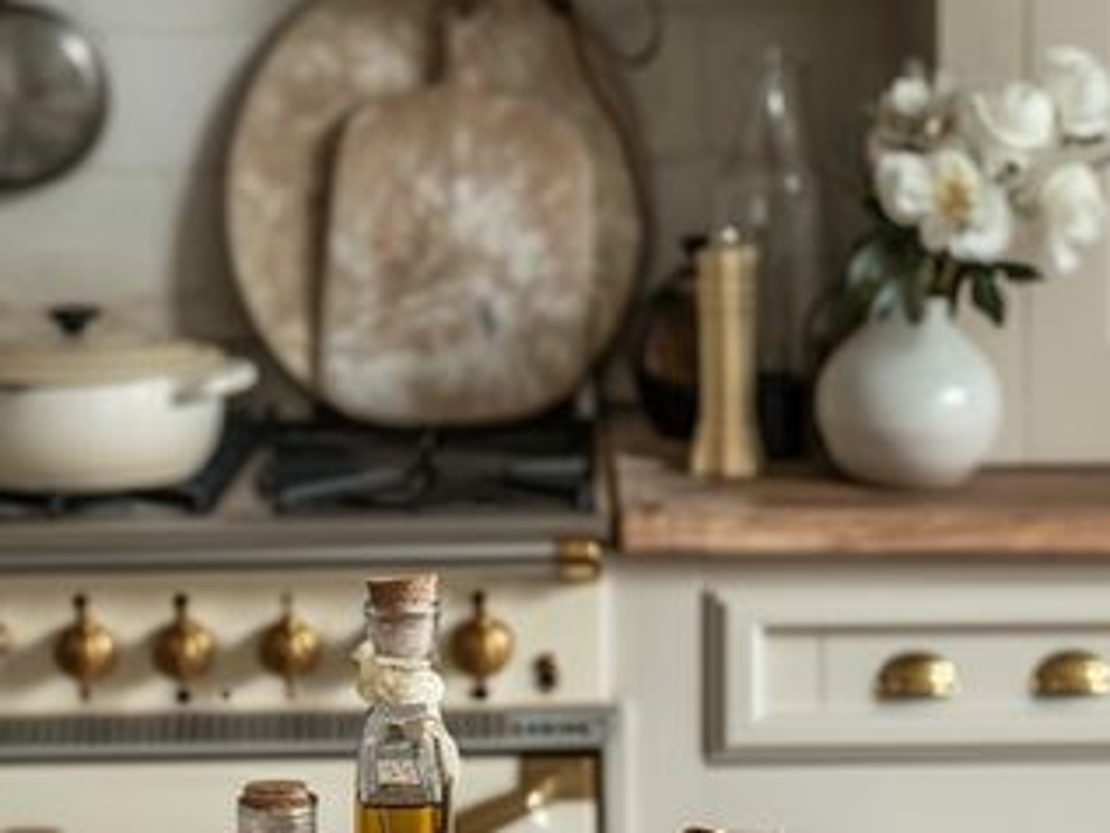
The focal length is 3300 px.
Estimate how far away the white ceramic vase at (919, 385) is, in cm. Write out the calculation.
Edges: (813, 396), (1003, 396)
True size ≈ 19.4 cm
Size in pixels = 1003 − 813 = 190 px
Depth = focal length × true size / size in pixels = 3300 × 19.4 / 190 = 336.9 cm
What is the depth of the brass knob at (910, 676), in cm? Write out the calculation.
Edges: (875, 678), (956, 675)
True size ≈ 8.0 cm
Size in pixels = √((956 − 875)² + (678 − 675)²) = 81 px
Depth = focal length × true size / size in pixels = 3300 × 8.0 / 81 = 325.9 cm
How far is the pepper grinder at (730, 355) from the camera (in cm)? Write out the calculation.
Edges: (725, 230), (725, 482)
True size ≈ 26.5 cm
Size in pixels = 482 − 230 = 252 px
Depth = focal length × true size / size in pixels = 3300 × 26.5 / 252 = 347.0 cm
